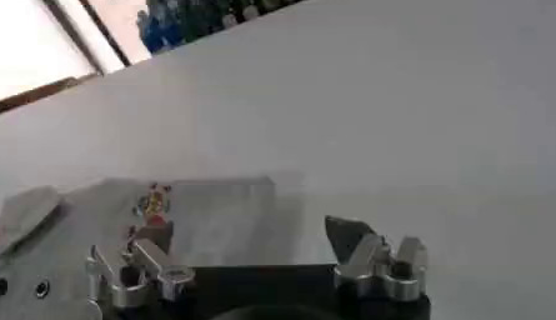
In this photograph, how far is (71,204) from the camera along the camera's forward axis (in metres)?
0.397

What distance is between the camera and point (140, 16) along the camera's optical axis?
1.359 metres

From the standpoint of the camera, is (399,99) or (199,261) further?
(399,99)

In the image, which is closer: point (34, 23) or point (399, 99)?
point (399, 99)

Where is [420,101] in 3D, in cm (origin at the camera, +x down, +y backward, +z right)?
(-4.4, -32.2, 10.7)

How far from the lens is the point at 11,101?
2.337 metres

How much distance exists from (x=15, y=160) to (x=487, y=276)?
53.7 centimetres

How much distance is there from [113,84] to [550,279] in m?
0.522

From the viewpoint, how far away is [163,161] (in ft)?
1.279

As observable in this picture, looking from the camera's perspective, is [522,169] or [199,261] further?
[199,261]

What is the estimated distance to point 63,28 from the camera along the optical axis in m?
2.004

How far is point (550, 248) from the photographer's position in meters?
0.222

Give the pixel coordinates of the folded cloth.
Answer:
[89,249]

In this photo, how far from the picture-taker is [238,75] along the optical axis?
445 millimetres

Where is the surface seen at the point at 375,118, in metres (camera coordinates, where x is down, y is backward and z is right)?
(-0.033, -0.327, 0.075)

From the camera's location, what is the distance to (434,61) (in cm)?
34.6

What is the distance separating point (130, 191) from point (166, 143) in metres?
0.062

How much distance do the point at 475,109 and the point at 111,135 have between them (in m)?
0.366
